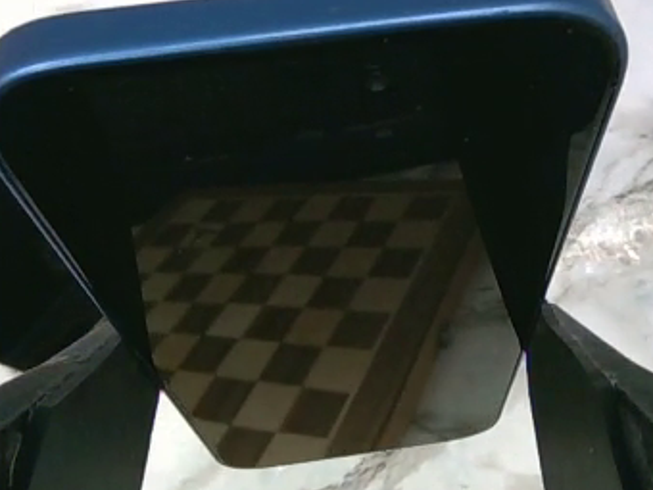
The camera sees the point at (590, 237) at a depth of 33.3 cm.
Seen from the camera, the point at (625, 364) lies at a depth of 10.5 cm.
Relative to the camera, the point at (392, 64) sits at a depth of 7.8 cm.
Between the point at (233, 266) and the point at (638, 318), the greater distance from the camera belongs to the point at (638, 318).
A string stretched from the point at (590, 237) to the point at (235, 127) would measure 27.9 cm.
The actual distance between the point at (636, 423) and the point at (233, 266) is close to 5.8 cm.
